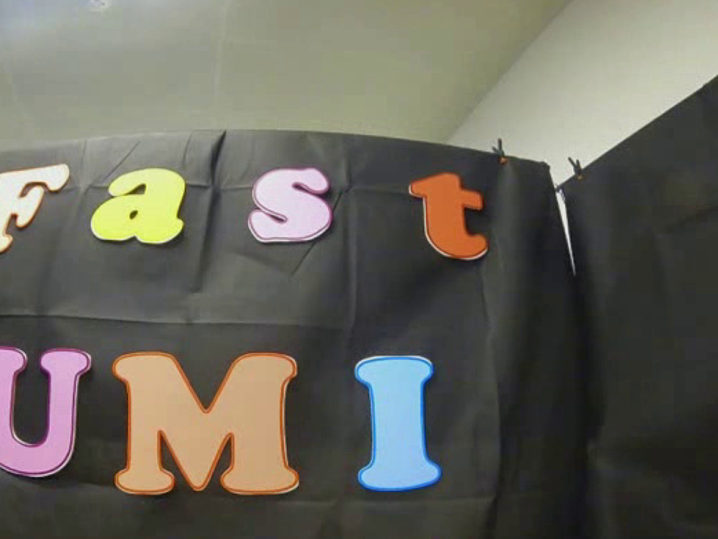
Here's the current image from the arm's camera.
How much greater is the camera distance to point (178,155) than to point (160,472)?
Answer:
Depth difference is 0.482 m.
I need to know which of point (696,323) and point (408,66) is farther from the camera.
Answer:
Probably point (408,66).
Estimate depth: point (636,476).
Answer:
The depth is 0.717 m.
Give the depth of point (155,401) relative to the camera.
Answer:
It's about 0.758 m away.
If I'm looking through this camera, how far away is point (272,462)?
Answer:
Roughly 0.731 m from the viewpoint.
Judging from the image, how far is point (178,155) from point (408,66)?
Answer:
About 1.687 m apart.
